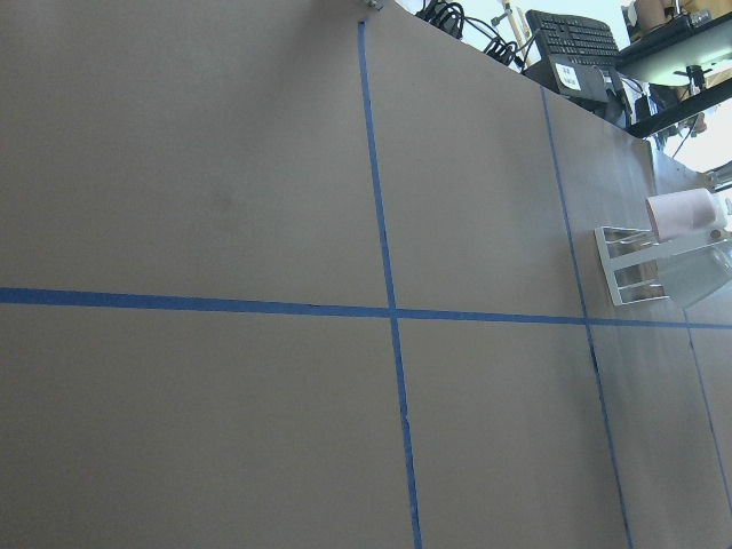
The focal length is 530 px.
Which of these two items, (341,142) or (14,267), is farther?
(341,142)

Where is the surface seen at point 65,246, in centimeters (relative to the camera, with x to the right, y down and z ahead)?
(-20.3, -2.1, 35.8)

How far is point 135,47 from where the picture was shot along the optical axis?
1.402ft

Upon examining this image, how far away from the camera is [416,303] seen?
0.566 metres

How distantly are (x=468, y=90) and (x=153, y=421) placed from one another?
589 millimetres

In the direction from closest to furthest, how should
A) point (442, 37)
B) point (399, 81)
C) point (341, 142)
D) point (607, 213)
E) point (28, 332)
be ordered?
1. point (28, 332)
2. point (341, 142)
3. point (399, 81)
4. point (442, 37)
5. point (607, 213)

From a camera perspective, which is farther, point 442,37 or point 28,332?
point 442,37

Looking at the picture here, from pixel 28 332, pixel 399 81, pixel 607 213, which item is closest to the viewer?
pixel 28 332

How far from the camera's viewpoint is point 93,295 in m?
0.362

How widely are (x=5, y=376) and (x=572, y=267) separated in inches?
28.42

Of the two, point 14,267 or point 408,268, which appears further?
point 408,268

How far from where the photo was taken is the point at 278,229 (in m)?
0.473

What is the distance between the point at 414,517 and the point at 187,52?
1.518 feet

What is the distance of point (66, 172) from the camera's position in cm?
37.0

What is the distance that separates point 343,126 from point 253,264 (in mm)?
199

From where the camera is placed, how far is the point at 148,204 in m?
0.402

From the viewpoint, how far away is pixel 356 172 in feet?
1.823

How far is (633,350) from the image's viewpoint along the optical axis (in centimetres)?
86.8

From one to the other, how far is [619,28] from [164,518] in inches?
68.43

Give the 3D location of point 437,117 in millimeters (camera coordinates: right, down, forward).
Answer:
(90, -203, 673)

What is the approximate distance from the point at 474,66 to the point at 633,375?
0.539 metres

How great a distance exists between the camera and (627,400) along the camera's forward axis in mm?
811

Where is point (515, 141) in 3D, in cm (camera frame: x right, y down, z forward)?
(22.0, -20.2, 78.8)
